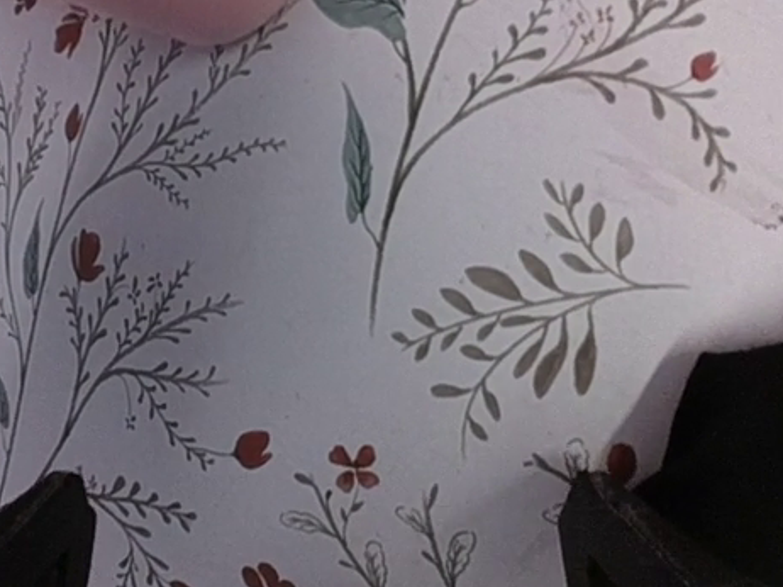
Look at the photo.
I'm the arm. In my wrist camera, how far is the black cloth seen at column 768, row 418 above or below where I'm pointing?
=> I'd say 0.022 meters up.
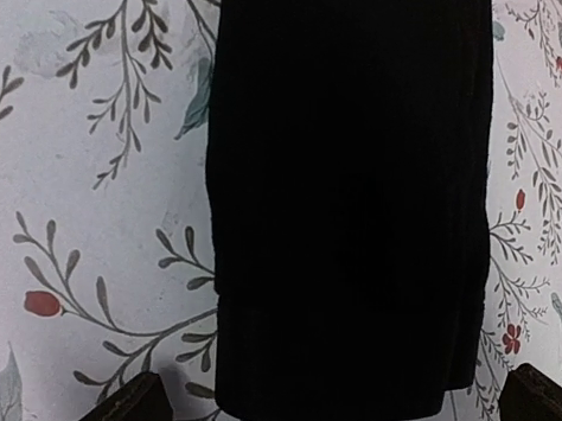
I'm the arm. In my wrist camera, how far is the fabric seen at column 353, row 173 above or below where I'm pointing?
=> I'd say 0.042 meters up.
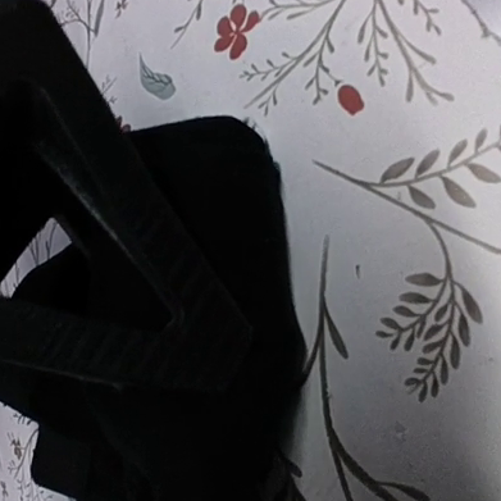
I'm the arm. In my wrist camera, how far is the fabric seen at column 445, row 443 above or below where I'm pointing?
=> I'd say 0.024 meters up.
